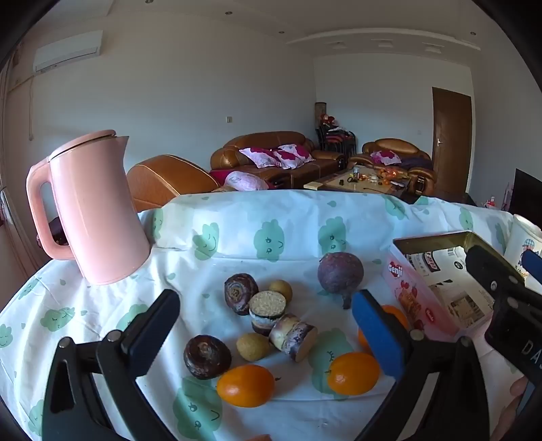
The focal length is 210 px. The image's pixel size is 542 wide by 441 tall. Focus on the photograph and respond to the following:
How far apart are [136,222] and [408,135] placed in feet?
14.627

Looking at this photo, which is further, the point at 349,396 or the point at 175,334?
the point at 175,334

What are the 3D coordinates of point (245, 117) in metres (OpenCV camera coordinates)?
(-0.292, -1.688, 2.709)

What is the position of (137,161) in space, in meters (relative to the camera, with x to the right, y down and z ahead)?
(-1.366, -0.755, 1.825)

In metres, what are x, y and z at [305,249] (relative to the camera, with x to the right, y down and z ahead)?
(0.056, 0.024, 0.281)

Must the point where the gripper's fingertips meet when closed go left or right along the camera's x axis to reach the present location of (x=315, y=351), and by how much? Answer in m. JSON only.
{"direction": "right", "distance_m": 0.045}

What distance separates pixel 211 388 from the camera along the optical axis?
0.414ft

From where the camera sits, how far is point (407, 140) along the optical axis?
305.9 cm

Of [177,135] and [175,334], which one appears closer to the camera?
[175,334]

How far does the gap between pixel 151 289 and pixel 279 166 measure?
233.1 cm

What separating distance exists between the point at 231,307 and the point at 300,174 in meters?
2.328

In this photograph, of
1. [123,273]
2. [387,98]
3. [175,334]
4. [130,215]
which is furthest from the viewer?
[387,98]

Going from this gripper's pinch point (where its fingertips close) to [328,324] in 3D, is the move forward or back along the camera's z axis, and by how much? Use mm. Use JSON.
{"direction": "forward", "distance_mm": 49}

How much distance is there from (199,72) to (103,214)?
2.704 metres

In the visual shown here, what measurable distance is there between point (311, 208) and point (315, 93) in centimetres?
478.2

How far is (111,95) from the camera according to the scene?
132.2 cm

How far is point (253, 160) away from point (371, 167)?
1.917m

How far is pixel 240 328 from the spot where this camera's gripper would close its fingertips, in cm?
8.3

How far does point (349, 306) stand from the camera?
0.193 metres

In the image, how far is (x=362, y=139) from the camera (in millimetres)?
3648

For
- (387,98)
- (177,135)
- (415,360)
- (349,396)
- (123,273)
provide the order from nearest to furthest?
(415,360), (349,396), (123,273), (177,135), (387,98)

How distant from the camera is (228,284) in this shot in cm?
20.7

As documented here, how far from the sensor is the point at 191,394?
0.385 ft

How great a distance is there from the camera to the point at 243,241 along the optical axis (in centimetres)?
30.2

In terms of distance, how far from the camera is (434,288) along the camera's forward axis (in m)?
0.192

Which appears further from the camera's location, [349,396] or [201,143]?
[201,143]

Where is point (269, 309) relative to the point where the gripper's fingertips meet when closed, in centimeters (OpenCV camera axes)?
(0.4, 3.2, 4.1)
